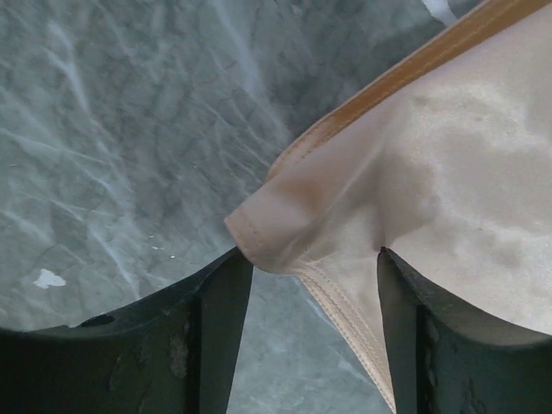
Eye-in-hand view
Question: gripper has to go right for the cloth near (511, 172)? (yes/no)
Answer: yes

Question: What is the projected distance from the fingertips to the cloth near (511, 172) along the approach direction? Answer in millimetres.
Answer: 18 mm

